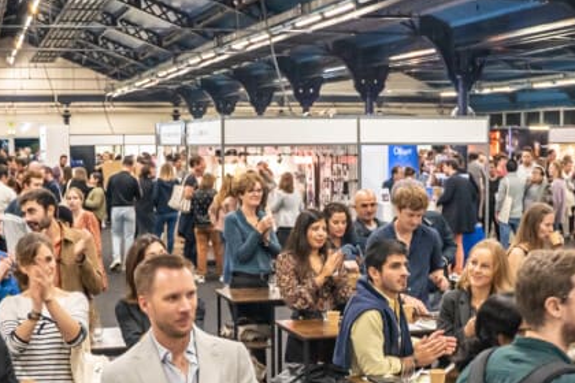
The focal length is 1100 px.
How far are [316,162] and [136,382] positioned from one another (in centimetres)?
1011

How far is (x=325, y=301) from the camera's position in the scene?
6.33 m

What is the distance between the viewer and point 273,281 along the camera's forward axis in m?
8.19

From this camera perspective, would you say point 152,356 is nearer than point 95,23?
Yes

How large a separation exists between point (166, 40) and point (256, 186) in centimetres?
1880

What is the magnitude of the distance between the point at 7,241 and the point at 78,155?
68.5ft

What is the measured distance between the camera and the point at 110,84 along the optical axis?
36.5 metres

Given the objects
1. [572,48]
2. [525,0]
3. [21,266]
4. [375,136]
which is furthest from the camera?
[572,48]

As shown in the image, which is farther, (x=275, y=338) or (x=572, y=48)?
(x=572, y=48)

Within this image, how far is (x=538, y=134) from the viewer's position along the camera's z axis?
21.6 meters

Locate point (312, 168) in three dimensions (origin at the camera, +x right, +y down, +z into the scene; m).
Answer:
(0.31, -0.27, 13.20)

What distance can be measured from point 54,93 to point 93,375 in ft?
104

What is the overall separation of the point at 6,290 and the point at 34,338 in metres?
1.37

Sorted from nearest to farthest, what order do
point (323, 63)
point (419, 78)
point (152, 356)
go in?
point (152, 356)
point (323, 63)
point (419, 78)

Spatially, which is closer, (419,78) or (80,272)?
(80,272)

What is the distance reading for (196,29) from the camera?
21587mm

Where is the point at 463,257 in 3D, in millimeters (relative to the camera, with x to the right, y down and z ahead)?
(1958, 740, 12187)

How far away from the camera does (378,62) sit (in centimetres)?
2410

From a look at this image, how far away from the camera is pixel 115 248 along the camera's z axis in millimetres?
15946

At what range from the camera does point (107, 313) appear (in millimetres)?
11924

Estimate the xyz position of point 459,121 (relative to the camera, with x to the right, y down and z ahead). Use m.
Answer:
(1.95, -0.80, 12.54)

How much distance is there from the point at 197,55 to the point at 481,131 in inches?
408

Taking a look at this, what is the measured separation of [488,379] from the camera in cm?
250
